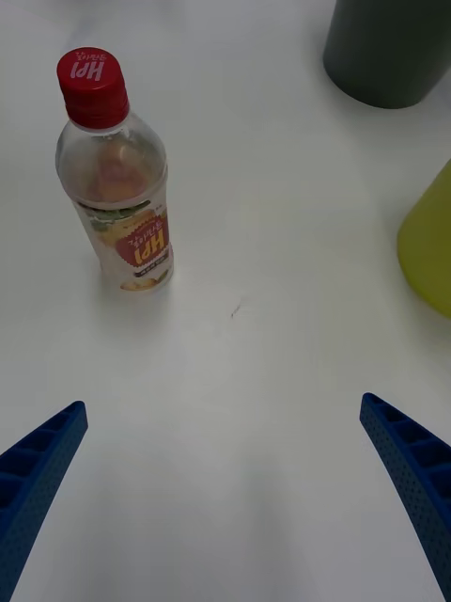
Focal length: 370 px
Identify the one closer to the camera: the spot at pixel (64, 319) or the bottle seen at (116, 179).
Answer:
The bottle seen at (116, 179)
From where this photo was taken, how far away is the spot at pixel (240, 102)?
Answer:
17.8 inches
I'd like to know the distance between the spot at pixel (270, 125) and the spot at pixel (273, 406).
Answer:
13.0 inches
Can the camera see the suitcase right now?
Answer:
No
